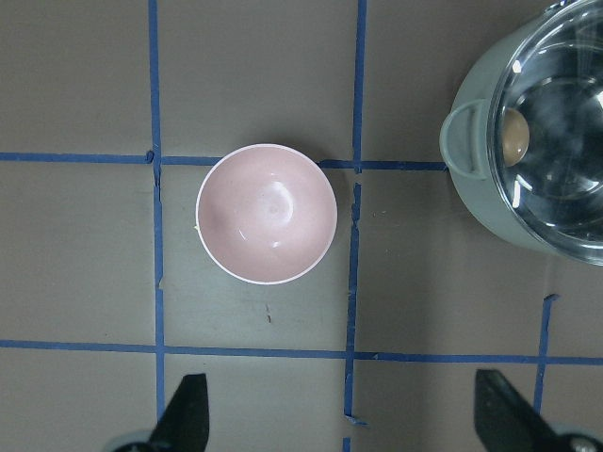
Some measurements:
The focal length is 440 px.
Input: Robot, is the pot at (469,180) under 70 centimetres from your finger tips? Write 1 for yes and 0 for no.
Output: 1
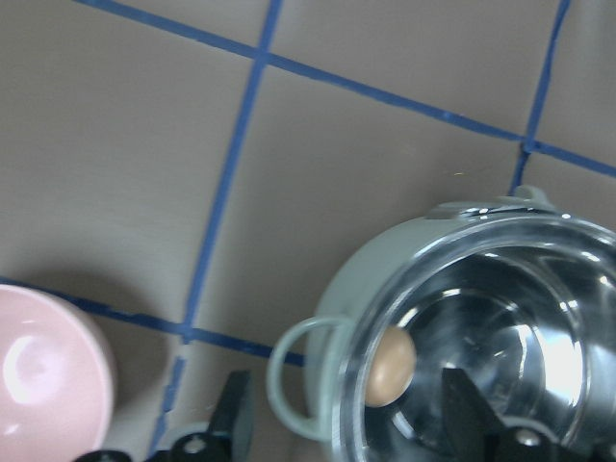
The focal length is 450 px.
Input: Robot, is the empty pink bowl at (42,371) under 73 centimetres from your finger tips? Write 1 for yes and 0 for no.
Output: 1
